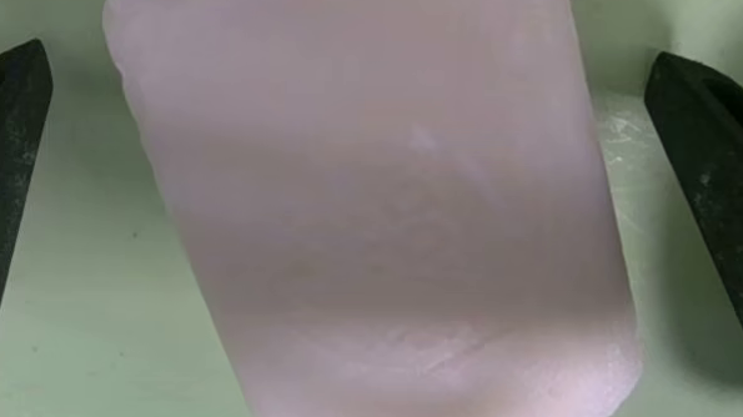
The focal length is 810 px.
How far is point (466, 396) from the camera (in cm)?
11.8
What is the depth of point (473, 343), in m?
0.115
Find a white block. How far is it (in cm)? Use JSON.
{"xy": [349, 51], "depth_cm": 10.2}
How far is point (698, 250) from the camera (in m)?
0.140
